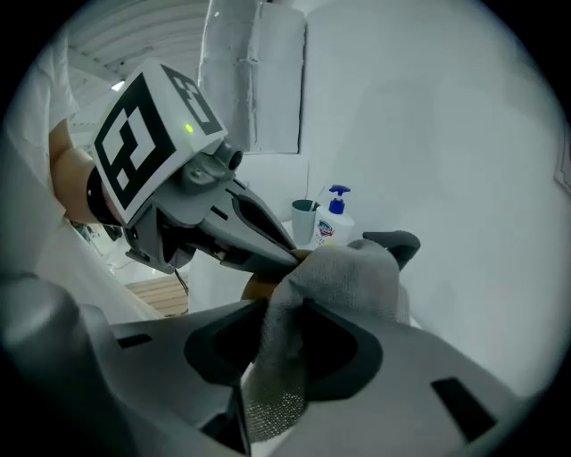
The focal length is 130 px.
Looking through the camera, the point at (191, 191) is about 69 mm away.
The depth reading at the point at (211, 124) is 69 mm.
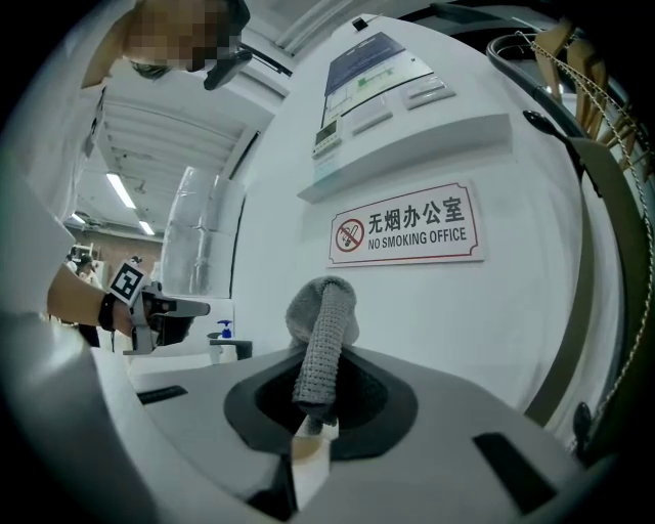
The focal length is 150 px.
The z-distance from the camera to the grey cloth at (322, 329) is 92 mm.
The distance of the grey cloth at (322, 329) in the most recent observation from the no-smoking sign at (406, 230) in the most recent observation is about 198 mm.
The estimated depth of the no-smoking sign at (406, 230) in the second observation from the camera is 217 mm.
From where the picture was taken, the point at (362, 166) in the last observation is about 254 mm away.
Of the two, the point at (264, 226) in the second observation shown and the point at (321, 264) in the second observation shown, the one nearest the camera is the point at (321, 264) in the second observation shown.
